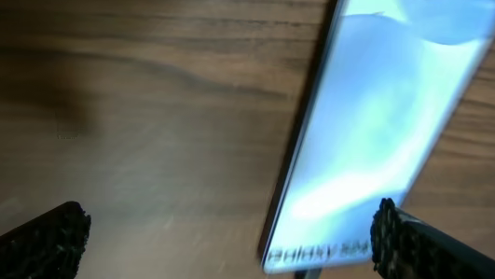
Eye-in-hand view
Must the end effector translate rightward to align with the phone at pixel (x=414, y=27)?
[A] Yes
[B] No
[A] Yes
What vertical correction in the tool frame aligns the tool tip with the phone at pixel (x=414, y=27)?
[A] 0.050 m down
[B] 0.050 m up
[B] 0.050 m up
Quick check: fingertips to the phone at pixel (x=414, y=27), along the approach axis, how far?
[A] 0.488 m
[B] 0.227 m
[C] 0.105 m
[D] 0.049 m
[D] 0.049 m
